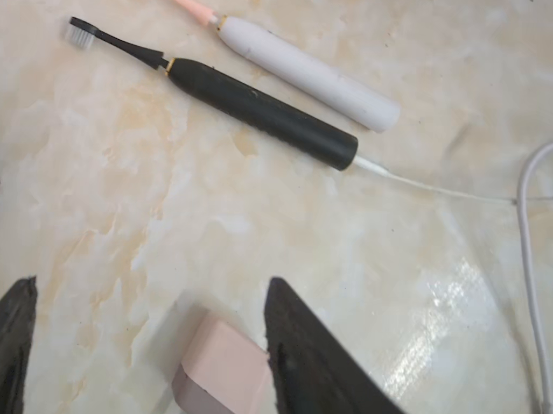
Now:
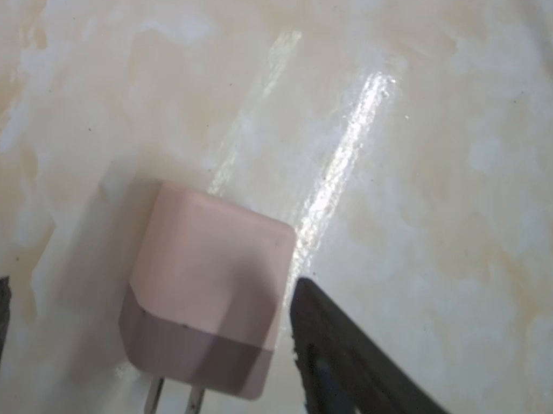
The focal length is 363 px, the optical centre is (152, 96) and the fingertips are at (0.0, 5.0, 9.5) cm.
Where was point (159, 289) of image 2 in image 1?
[196, 367]
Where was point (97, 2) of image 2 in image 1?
[190, 200]
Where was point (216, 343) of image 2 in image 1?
[221, 408]
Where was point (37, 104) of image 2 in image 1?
[152, 248]
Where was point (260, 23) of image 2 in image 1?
[281, 231]
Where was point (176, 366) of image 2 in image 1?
[198, 413]
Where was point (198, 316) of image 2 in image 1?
[214, 389]
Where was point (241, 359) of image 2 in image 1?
out of view
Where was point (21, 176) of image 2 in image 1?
[137, 285]
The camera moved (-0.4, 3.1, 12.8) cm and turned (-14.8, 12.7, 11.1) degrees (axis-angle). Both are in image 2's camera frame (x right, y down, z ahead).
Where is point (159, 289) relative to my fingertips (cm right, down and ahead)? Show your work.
In image 1: (196, 367)
Lens distortion: small, but non-square pixels can throw off triangulation
Depth ≈ 9.6 cm
Right of the camera ≈ 0.2 cm
Down from the camera ≈ 4.8 cm
From the fingertips = (right, down, depth) - fingertips = (0.2, 4.8, 9.6) - (0.0, 5.0, 9.5) = (0.2, -0.2, 0.1) cm
Is that point where the fingertips would close? yes
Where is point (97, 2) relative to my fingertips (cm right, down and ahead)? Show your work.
In image 1: (190, 200)
Lens distortion: small, but non-square pixels can throw off triangulation
Depth ≈ 12.6 cm
Right of the camera ≈ -1.9 cm
Down from the camera ≈ -3.1 cm
From the fingertips = (right, down, depth) - fingertips = (-1.9, -3.1, 12.6) - (0.0, 5.0, 9.5) = (-1.9, -8.1, 3.1) cm
Is that point where the fingertips would close? no
